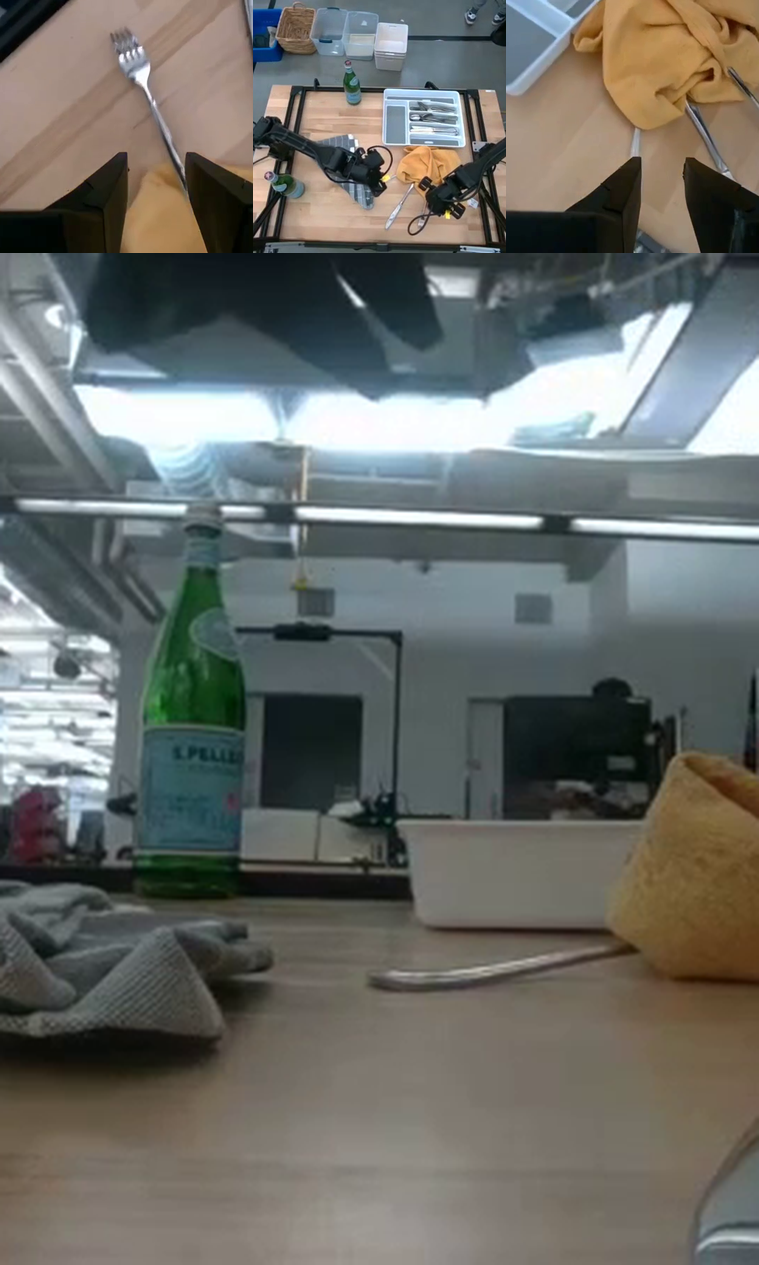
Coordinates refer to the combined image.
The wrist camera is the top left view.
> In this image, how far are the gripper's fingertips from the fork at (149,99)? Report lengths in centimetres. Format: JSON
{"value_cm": 10.2}
